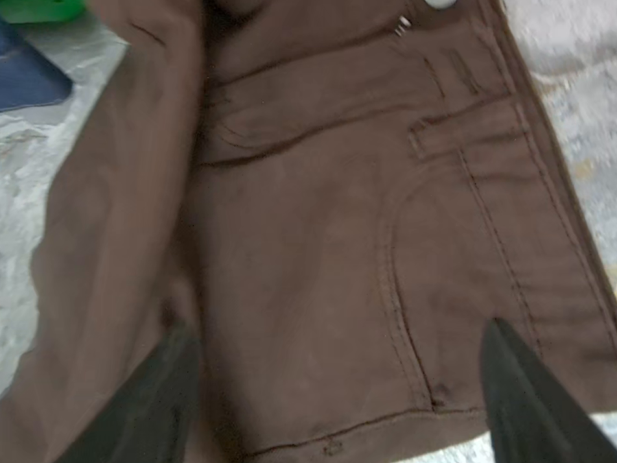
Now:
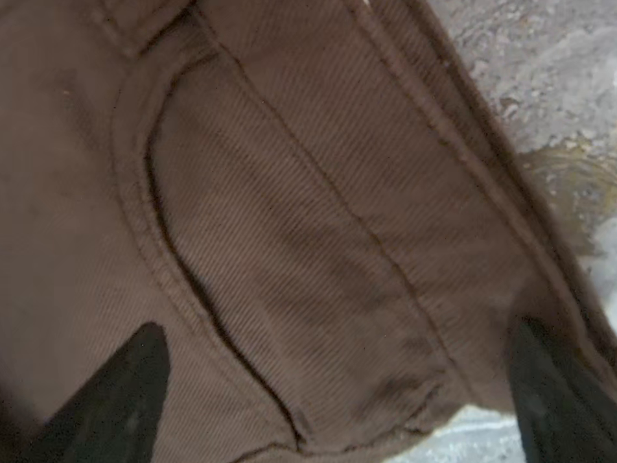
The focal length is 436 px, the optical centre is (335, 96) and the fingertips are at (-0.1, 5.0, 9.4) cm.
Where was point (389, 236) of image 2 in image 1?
[527, 285]
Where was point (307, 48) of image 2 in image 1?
[514, 182]
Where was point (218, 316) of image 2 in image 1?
[405, 311]
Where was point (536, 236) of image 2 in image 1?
[606, 304]
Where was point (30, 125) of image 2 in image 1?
[344, 172]
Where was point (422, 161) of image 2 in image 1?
[558, 250]
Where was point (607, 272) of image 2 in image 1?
out of view
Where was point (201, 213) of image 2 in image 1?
[418, 247]
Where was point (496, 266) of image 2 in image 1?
[583, 316]
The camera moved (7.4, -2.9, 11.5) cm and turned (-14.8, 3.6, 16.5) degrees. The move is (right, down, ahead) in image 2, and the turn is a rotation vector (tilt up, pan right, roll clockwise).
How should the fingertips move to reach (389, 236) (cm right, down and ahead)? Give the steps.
Same point in image 1: (527, 285)
Lens distortion: small, but non-square pixels can throw off triangulation
Depth by eye ≈ 9.9 cm
Right of the camera ≈ 1.2 cm
Down from the camera ≈ 3.0 cm
Offset = (right, down, depth) − fingertips = (1.2, 3.0, 9.9) − (-0.1, 5.0, 9.4) = (1.3, -2.0, 0.5) cm
Between the fingers? maybe
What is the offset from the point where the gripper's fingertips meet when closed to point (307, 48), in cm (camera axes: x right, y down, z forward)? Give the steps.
Same point in image 1: (514, 182)
Lens distortion: small
With the camera's turn undone = (514, 182) rotated by (14.8, -3.6, -16.5) degrees = (483, 20)
Shift in x = 483 − 307 = 176 px
Pixels from centre = 483 − 335 = 148 px
Depth = (focal length × move right − pixels from centre × move ahead) ÷ shift = (436 × 7.4 − 148 × 11.5) ÷ 176 = (3226.4 − 1702) ÷ 176 = 1524.4 ÷ 176 = 8.7 cm
Right of the camera = (x − centre x) × depth ÷ focal length = (307 − 335) × 8.7 ÷ 436 = -0.6 cm
Down from the camera = (y − centre y) × depth ÷ focal length = (48 − 96) × 8.7 ÷ 436 = -1.0 cm
Offset = (right, down, depth) − fingertips = (-0.6, -1.0, 8.7) − (-0.1, 5.0, 9.4) = (-0.5, -6.0, -0.7) cm
Between the fingers? no
